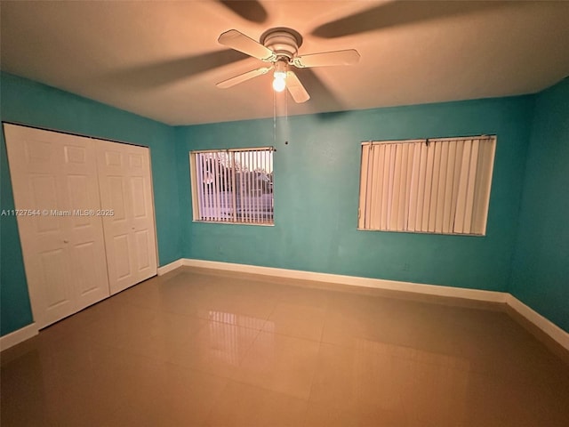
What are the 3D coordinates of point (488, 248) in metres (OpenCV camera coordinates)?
(2.57, 0.44, 2.75)

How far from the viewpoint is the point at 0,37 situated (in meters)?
1.47

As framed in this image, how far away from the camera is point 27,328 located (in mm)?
2127

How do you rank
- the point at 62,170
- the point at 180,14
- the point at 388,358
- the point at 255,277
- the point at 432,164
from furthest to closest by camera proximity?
the point at 255,277 > the point at 432,164 > the point at 62,170 > the point at 388,358 > the point at 180,14

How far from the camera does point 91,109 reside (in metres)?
2.61

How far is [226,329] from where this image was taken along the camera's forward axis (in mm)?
2289

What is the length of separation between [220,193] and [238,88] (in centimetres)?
189

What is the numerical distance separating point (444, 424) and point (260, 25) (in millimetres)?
2776

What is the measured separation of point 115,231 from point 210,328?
1.93 m

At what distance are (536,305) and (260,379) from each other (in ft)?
9.68

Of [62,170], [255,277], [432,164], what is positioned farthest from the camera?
[255,277]

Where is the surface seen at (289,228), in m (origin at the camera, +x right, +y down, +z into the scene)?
(0.08, 0.24, 3.51)

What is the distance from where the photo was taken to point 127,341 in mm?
2105

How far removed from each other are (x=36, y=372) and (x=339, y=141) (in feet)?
12.6

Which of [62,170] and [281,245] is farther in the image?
[281,245]

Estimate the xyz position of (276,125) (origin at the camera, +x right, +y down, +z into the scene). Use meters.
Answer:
(-0.13, -1.33, 3.33)

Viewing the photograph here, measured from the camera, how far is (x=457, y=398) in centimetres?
154

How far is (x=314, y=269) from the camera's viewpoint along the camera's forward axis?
3.45 meters

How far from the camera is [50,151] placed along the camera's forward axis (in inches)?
89.3

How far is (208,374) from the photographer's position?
174cm

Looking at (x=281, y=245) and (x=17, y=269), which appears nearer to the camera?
(x=17, y=269)

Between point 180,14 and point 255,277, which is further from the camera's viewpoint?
point 255,277

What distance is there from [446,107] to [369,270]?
2.33m
